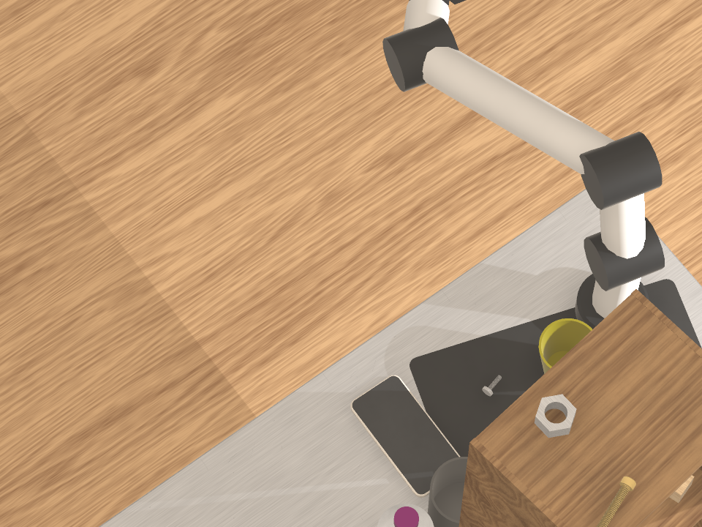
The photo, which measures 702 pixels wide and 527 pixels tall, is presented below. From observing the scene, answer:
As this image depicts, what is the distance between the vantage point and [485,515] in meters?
3.176

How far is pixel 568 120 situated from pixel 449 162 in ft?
3.351

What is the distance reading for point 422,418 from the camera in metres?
3.622

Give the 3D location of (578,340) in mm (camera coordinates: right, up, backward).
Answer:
(289, -98, -3634)

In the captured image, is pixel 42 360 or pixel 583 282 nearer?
pixel 583 282

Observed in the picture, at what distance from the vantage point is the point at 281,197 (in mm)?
4417

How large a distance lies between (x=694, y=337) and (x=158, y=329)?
0.979 meters

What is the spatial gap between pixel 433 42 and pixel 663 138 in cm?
101.1

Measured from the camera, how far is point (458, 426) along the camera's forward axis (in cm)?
362.7

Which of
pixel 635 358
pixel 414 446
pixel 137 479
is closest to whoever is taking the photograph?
pixel 635 358

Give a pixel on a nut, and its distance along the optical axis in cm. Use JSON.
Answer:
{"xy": [556, 404], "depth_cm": 303.6}

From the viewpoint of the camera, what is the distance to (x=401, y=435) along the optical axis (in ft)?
11.852

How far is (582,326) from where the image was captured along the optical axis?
3604mm

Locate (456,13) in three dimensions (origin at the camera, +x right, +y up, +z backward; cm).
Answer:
(16.8, 39.6, -454.8)

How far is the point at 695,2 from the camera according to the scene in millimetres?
4558

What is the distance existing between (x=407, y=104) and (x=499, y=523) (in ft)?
4.702

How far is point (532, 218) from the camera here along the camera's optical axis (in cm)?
440.5

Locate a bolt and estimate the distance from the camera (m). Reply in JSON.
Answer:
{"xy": [491, 386], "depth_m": 3.639}

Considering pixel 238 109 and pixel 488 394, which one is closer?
pixel 488 394
